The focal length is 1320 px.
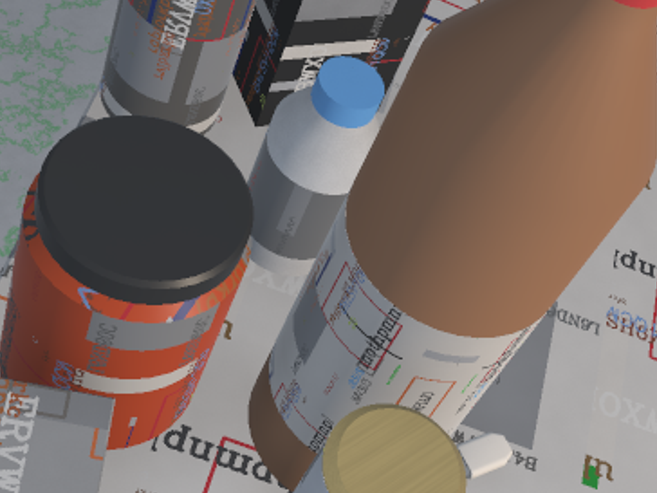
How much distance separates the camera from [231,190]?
0.51 meters

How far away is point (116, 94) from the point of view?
0.66 meters

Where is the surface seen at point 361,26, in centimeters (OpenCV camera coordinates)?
(1.7, -11.0, 66.1)

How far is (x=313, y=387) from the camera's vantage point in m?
0.53

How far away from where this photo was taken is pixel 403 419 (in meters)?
0.47

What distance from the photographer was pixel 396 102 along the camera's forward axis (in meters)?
0.44

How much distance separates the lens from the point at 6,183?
5.521 feet

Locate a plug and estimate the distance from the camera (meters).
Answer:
(484, 454), 0.619 meters

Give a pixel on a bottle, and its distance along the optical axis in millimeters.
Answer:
(481, 192), 410 millimeters

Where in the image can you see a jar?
(127, 268)

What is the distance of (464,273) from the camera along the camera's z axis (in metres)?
0.44

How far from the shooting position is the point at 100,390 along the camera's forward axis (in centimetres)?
52.8
